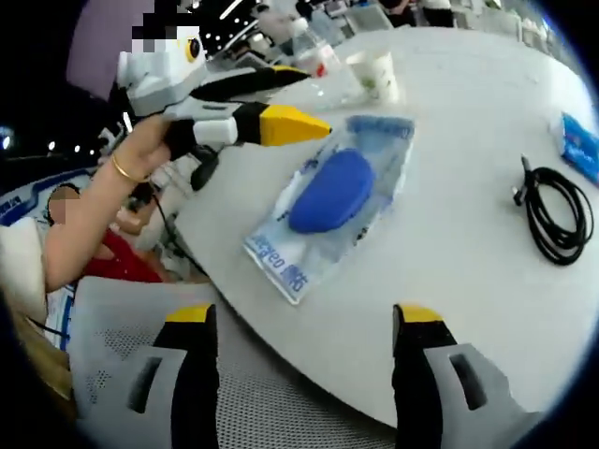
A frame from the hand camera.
Question: Tell me how far into the scene the point at column 292, row 328 sits, measured from the camera. Report lengths in centimetres. Reply in plain English.
Answer: Looking through the camera, the point at column 292, row 328 is about 15.8 cm away.

Question: Which one is more distant from the lens: the point at column 232, row 169 or the point at column 316, row 52? Reply in plain English.
Answer: Between the point at column 232, row 169 and the point at column 316, row 52, the more distant from the lens is the point at column 232, row 169.

Question: I'd like the distance from the camera to the point at column 308, row 316. Report lengths in centimetres. Reply in plain English.
Answer: The point at column 308, row 316 appears at a camera distance of 15.7 cm.

Question: I'm trying to figure out if the point at column 321, row 130 or the point at column 364, row 313 is closer to the camera. Which? Reply in plain English.
Answer: Comparing the point at column 321, row 130 and the point at column 364, row 313, the smaller distance from the camera belongs to the point at column 321, row 130.

Question: Quick one: depth of the point at column 416, row 253? Report lengths in centimetres. Reply in plain English.
Answer: In camera coordinates, the point at column 416, row 253 has a depth of 13.7 cm.

